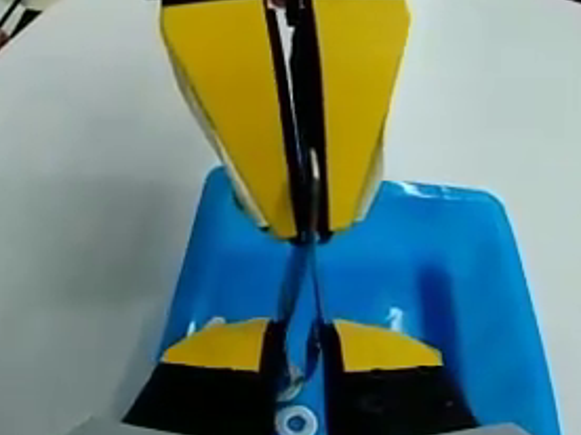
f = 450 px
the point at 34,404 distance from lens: 149 millimeters.
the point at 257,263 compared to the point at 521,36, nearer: The point at 257,263.
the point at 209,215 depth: 165 millimeters.
